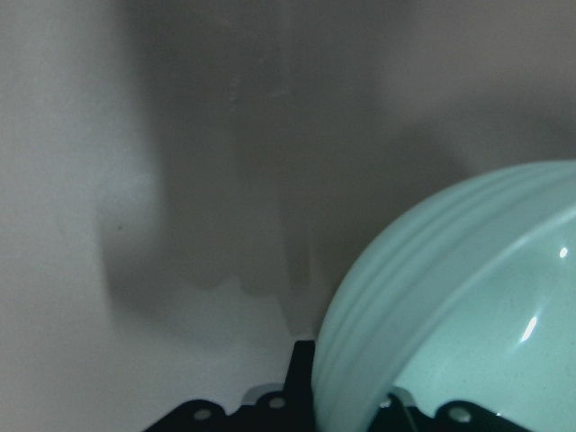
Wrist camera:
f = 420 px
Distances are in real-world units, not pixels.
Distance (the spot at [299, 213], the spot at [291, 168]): 0.7 inches
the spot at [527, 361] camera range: 6.4 inches
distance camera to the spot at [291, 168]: 5.6 inches
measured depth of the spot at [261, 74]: 5.2 inches
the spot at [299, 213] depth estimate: 5.8 inches
